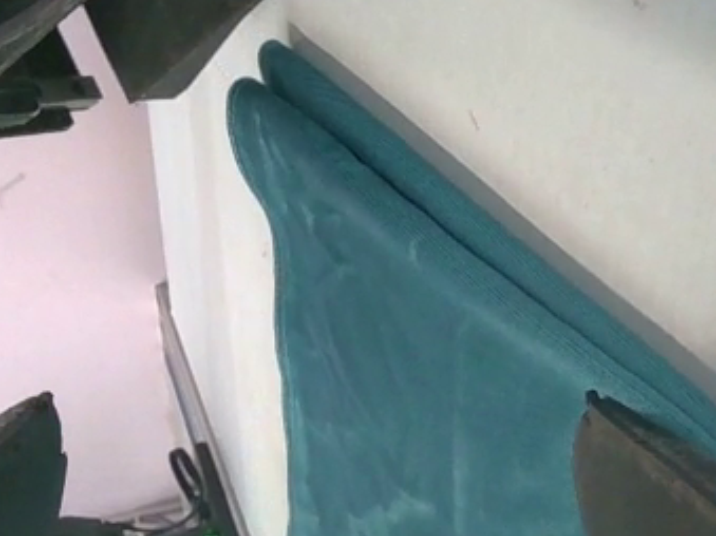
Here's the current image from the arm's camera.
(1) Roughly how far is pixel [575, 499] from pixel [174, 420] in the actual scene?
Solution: Roughly 80.1 centimetres.
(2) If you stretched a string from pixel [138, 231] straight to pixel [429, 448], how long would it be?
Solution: Just about 64.5 centimetres.
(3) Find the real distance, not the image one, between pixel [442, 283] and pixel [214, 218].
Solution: It comes to 31.3 centimetres.
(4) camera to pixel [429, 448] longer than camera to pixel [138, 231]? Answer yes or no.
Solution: No.
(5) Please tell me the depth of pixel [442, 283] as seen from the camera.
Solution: The camera is 19.3 centimetres from pixel [442, 283].
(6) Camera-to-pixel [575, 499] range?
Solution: 16.0 centimetres.
